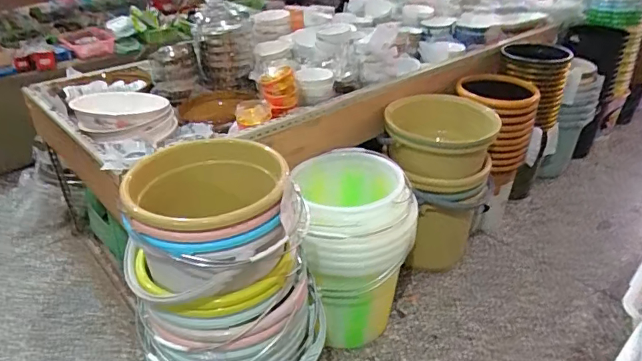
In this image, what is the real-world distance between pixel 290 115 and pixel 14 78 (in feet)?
4.35

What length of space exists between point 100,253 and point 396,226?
109.1cm

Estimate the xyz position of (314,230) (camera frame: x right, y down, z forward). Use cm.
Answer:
(-1.6, 11.7, 111.9)

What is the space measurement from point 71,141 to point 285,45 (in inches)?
35.36

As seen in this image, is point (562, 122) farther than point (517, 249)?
Yes

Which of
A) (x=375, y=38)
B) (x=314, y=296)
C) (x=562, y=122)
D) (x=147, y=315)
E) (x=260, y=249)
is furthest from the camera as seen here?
(x=562, y=122)

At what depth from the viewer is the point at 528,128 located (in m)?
1.77

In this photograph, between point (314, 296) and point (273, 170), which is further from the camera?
point (314, 296)

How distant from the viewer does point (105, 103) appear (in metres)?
1.32

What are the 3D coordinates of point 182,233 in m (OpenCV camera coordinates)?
(-0.223, 0.085, 0.769)

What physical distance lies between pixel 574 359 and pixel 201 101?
136.5 centimetres

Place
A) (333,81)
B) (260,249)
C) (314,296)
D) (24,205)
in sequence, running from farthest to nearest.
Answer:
(24,205) → (333,81) → (314,296) → (260,249)

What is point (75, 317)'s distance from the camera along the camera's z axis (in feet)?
4.80

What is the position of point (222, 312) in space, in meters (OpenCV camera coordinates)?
(-0.178, 0.237, 0.861)

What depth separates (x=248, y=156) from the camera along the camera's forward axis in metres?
1.00

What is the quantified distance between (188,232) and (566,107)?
76.55 inches

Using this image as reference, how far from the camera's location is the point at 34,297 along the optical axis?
5.041 feet

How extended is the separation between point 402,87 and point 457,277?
2.231ft

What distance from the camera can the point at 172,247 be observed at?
78.3 centimetres

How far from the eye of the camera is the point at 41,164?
1.77m

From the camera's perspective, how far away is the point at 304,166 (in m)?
1.36

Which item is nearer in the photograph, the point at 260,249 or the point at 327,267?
the point at 260,249

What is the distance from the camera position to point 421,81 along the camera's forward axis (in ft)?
5.80
